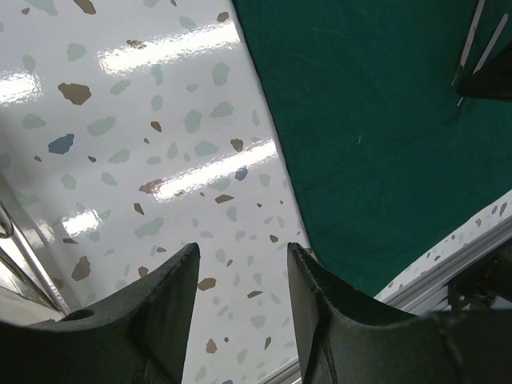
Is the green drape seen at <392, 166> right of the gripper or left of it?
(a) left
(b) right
b
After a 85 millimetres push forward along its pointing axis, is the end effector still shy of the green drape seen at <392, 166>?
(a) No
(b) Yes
b
